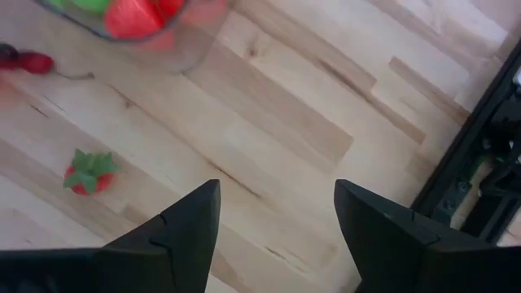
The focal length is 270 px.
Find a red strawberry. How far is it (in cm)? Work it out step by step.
Pixel: (134, 20)
Edge pixels: (105, 19), (163, 19)
Size in the image = 163 - 105 = 58 px
Actual size ~ 4.1 cm
Depth = focal length * actual size / size in the image = 270 * 4.1 / 58 = 19.1 cm
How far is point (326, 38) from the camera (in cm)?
24.7
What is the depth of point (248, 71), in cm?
24.2
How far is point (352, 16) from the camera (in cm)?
24.9
